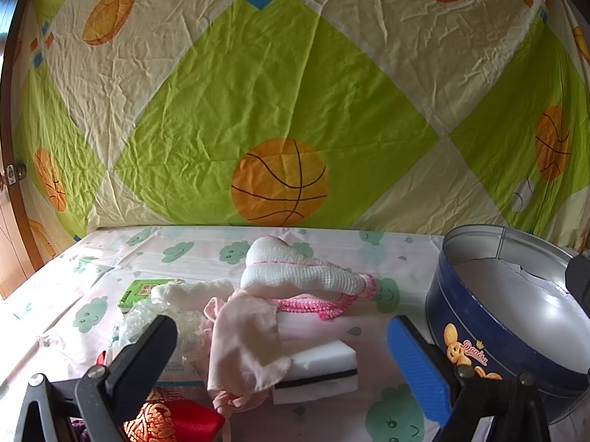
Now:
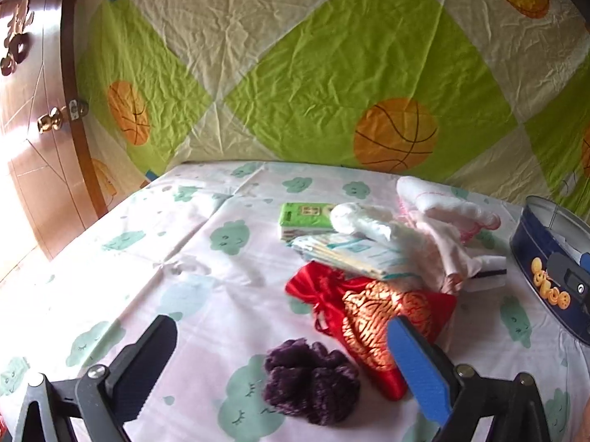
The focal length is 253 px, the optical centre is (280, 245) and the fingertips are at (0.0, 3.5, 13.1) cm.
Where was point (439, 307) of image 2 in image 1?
[190, 436]
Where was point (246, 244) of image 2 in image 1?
[99, 322]
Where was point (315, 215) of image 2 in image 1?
[149, 294]
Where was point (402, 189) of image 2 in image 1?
[247, 256]
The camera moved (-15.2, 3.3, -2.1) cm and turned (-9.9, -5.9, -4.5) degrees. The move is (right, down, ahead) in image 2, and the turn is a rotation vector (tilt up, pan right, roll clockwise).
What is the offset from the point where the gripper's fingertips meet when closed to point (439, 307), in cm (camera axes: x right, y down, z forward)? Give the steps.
Same point in image 1: (190, 436)
Lens distortion: too large to triangulate
Depth ≈ 14.3 cm
Right of the camera ≈ 10.7 cm
Down from the camera ≈ 4.1 cm
From the fingertips = (right, down, depth) - fingertips = (10.7, 4.1, 14.3) - (0.0, 3.5, 13.1) = (10.7, 0.6, 1.2) cm
Between the fingers? no
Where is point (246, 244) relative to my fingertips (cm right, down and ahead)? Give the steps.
Same point in image 1: (99, 322)
Lens distortion: too large to triangulate
Depth ≈ 27.7 cm
Right of the camera = (x - centre x) * depth / focal length = (246 - 280) * 27.7 / 253 = -3.7 cm
Down from the camera = (y - centre y) * depth / focal length = (244 - 245) * 27.7 / 253 = -0.1 cm
From the fingertips = (right, down, depth) - fingertips = (-3.7, -0.1, 27.7) - (0.0, 3.5, 13.1) = (-3.7, -3.6, 14.6) cm
Between the fingers? no
